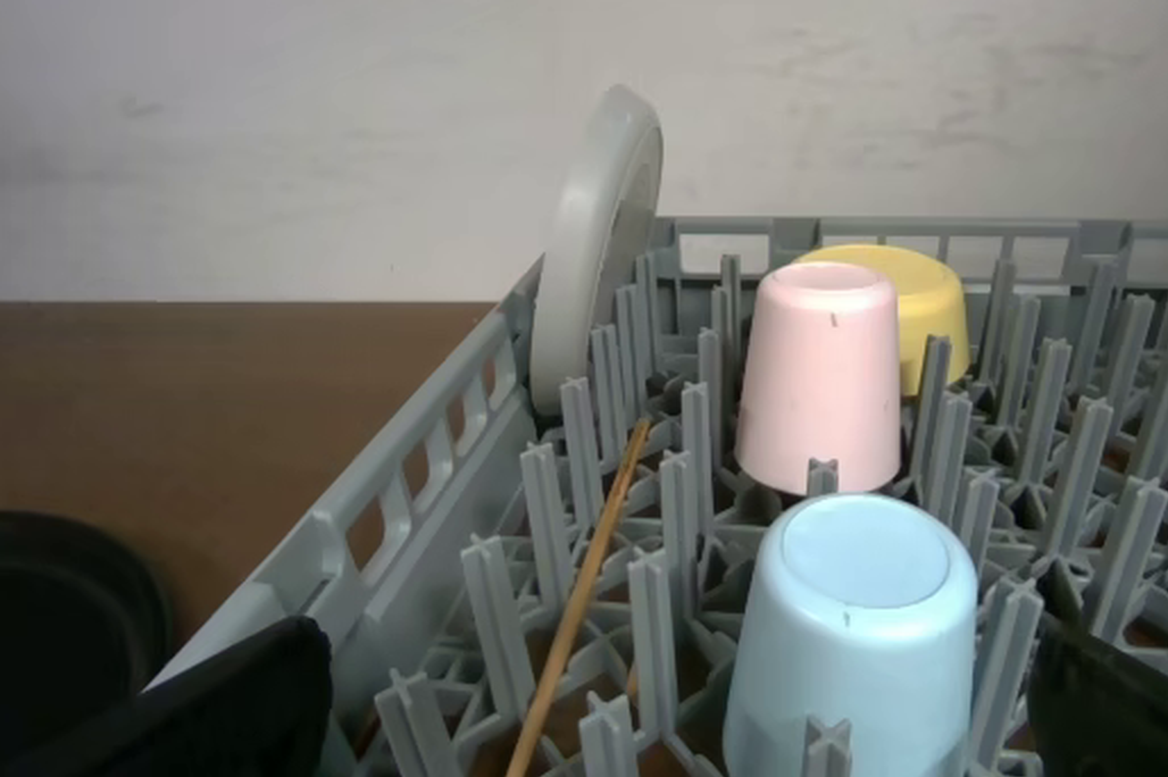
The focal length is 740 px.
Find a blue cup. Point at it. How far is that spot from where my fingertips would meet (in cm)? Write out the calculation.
Where the fingertips would meet: at (673, 660), depth ≈ 9.5 cm
Blue cup: at (853, 644), depth ≈ 17.8 cm
Forward = object depth - fingertip depth = 17.8 - 9.5 = 8.3 cm
Right of the fingertips ≈ 4.3 cm
Down from the fingertips ≈ 2.7 cm
Total distance = √(forward² + right² + down²) = √(8.3² + 4.3² + 2.7²) = 9.7 cm
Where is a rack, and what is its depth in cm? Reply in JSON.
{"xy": [435, 482], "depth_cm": 30.9}
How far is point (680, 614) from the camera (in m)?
0.30
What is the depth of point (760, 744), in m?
0.20
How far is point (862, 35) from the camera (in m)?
0.51
